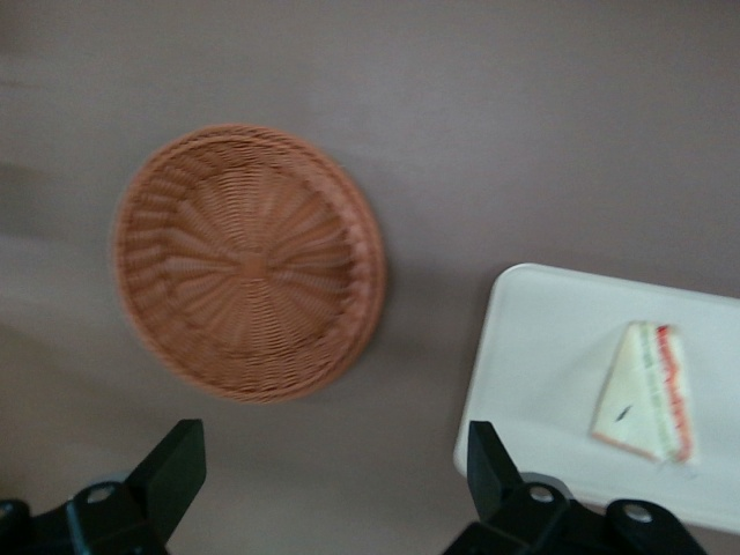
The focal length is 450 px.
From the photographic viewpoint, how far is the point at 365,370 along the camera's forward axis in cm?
52.7

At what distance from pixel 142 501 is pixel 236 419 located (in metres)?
0.474

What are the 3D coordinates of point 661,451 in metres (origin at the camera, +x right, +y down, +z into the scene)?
(0.305, 0.177, 0.470)

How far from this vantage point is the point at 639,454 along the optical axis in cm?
51.2

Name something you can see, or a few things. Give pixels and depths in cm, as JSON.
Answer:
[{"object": "beige tray", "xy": [544, 347], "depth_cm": 49.9}, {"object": "reddish-brown woven basket", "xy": [249, 260], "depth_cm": 50.4}, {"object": "sandwich", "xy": [648, 393], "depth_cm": 47.0}]

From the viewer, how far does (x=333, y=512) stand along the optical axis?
57.0cm

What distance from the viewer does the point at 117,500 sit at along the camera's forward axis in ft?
0.340

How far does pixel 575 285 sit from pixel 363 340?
0.772 ft

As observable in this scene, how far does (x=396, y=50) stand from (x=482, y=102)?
10.3 cm

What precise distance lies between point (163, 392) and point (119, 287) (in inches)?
6.14

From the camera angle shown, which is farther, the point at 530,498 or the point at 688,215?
the point at 688,215

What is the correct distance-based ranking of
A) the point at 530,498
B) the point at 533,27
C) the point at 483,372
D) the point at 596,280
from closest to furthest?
the point at 530,498
the point at 533,27
the point at 596,280
the point at 483,372

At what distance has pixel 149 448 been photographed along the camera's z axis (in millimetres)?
579

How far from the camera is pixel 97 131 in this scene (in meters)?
0.505

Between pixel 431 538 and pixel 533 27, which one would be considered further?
pixel 431 538

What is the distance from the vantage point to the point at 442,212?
18.98 inches

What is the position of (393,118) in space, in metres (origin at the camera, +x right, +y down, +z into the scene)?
(0.021, -0.173, 0.468)

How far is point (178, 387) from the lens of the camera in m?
0.557
